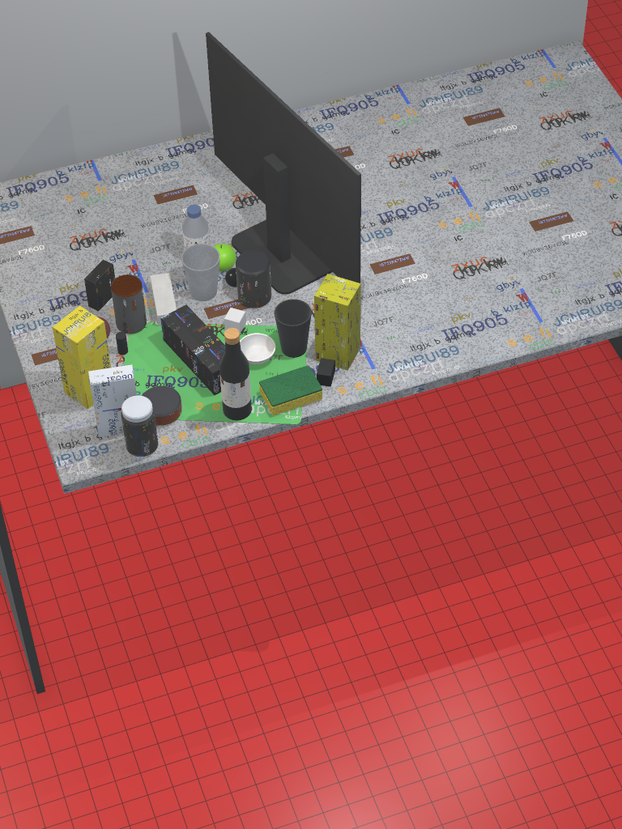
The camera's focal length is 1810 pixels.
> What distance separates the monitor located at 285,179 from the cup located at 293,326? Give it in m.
About 0.33 m, straight-line.
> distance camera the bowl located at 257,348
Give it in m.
About 3.85 m from the camera.
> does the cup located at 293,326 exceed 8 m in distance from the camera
no
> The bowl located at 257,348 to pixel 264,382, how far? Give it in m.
~0.13 m
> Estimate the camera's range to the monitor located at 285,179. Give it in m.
The monitor located at 285,179 sits about 3.83 m away.
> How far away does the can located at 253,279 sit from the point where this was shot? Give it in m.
About 3.86 m.
